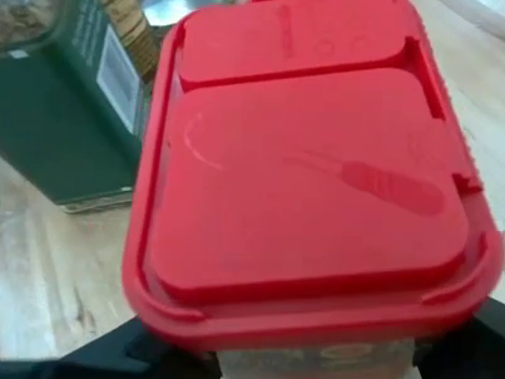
How far apart are the jaw tips and the red lid (cm)? Digits only.
5.7
